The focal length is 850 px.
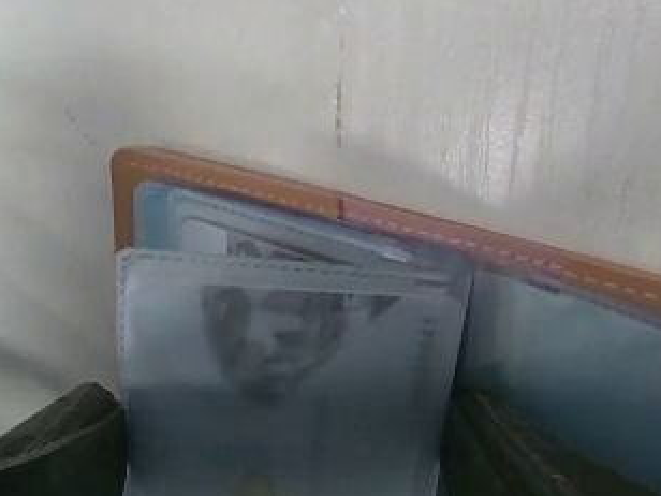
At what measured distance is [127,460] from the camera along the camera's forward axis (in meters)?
0.141

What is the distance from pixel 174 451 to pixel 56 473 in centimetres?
3.9

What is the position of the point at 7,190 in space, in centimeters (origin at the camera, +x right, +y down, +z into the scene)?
(-8.5, -1.5, 21.7)

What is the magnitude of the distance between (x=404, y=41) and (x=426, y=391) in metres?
0.058

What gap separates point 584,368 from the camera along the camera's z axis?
0.128m

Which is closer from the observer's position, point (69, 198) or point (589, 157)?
point (589, 157)

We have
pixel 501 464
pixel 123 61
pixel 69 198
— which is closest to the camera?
pixel 501 464

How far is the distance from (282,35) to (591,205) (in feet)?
0.208

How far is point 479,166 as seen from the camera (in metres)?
0.138

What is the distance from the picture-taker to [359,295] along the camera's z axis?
13.2cm

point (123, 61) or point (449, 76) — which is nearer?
point (449, 76)

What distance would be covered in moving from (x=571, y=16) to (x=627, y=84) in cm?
1.3

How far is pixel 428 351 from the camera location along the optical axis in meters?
0.136

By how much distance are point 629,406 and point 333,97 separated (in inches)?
2.83

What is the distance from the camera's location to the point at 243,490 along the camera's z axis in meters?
0.143

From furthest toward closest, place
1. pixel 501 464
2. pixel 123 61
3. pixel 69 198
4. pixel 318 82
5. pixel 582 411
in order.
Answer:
pixel 69 198 > pixel 123 61 > pixel 318 82 > pixel 582 411 > pixel 501 464

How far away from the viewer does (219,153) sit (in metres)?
0.170

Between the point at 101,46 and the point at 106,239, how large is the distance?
0.045 meters

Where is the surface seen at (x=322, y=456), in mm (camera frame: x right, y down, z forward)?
(-1, 36, 142)

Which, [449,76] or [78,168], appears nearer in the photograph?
[449,76]

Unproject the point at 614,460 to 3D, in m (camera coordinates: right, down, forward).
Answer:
(0.044, 0.033, 0.129)

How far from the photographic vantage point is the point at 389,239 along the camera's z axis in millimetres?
145

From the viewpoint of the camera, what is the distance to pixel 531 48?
129 mm
